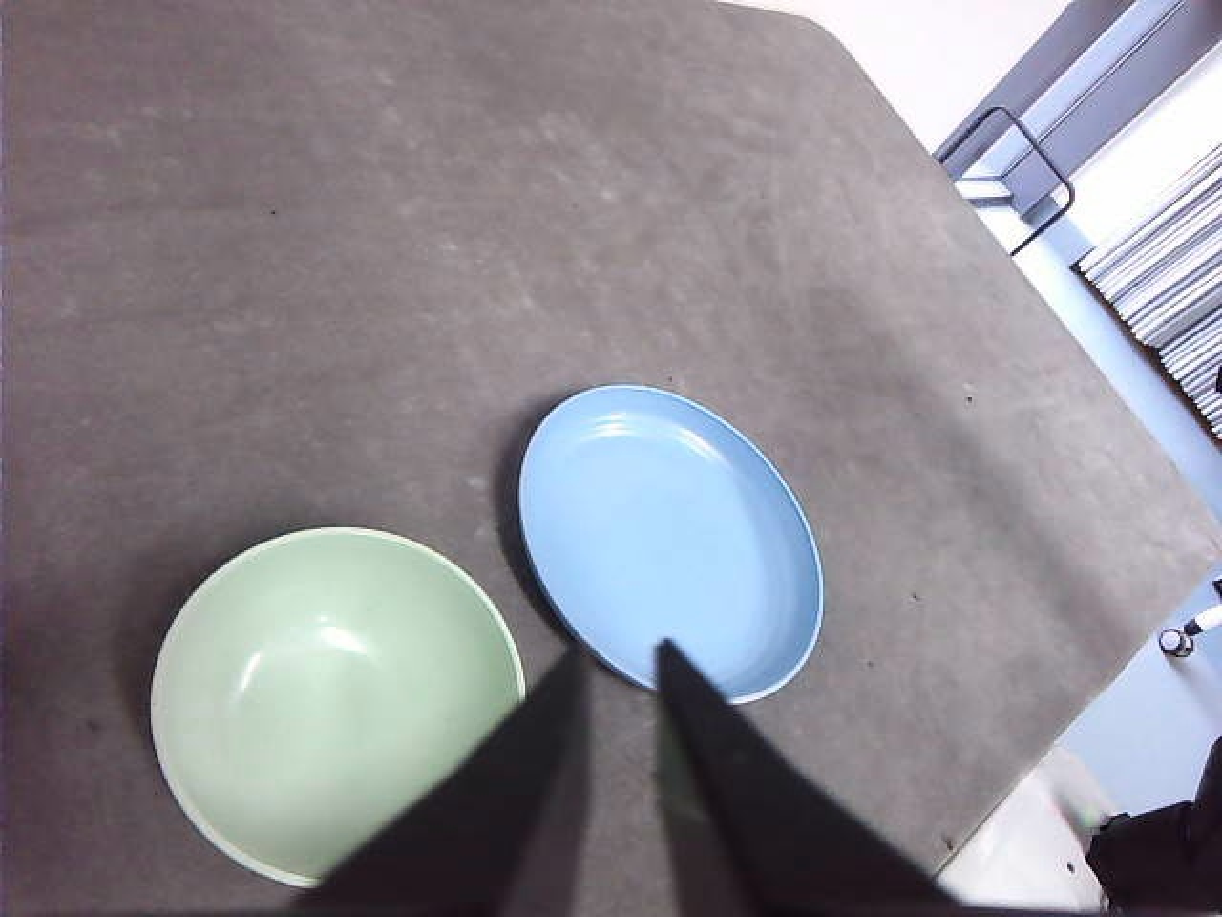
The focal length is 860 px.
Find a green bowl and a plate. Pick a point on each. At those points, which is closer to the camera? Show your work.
Green bowl: at (337, 667), depth ≈ 38.5 cm
Plate: at (663, 530), depth ≈ 51.6 cm
Compare the depths: 38.5 < 51.6
Closer: green bowl
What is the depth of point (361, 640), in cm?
39.4
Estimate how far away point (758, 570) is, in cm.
53.5
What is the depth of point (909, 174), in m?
1.00
